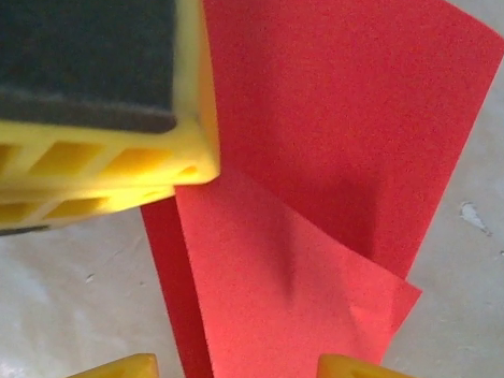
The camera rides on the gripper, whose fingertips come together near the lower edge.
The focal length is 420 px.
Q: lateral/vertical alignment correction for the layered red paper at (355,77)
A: Go 4.0cm to the right and 5.2cm up.
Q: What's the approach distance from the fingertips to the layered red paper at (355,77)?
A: Something like 8.0cm.
